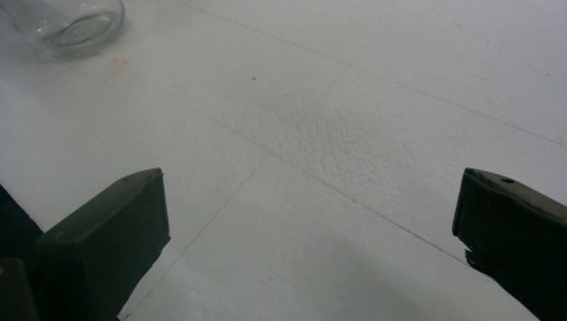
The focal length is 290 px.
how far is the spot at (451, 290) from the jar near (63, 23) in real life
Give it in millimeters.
370 millimeters.
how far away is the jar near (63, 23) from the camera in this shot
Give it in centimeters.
27.4 centimeters.
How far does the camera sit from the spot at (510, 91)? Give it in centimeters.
18.8 centimeters.
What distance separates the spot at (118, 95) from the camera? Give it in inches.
8.4 inches.
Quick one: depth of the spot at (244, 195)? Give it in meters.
0.161 meters.
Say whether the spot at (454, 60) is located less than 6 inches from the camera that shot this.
No.
